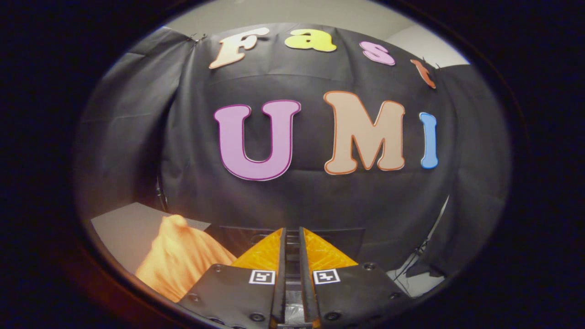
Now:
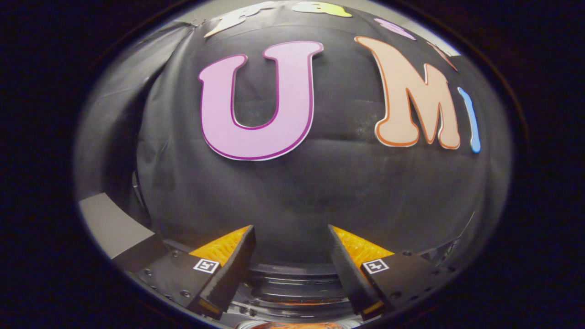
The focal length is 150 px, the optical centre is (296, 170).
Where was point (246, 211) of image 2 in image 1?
[251, 210]
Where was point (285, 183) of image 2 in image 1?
[276, 193]
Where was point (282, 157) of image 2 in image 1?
[273, 179]
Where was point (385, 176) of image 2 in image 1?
[334, 189]
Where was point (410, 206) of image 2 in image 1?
[356, 208]
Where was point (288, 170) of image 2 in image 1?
[277, 186]
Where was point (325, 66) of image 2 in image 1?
[301, 121]
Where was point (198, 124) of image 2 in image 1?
[216, 153]
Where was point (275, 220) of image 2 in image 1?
[270, 215]
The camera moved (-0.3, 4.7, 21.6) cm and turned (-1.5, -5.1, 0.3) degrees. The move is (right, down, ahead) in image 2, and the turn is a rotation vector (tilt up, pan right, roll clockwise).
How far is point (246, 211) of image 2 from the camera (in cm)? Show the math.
Match in image 1: (251, 210)
Lens distortion: too large to triangulate
Depth by eye ≈ 32.4 cm
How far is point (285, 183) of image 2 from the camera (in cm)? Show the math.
Match in image 1: (276, 193)
Lens distortion: small
With the camera's turn undone = (276, 193) rotated by (1.5, 5.1, -0.3) degrees = (290, 189)
Disparity in y = 189 - 183 = 6 px, too small to triangulate
Depth by eye ≈ 28.8 cm
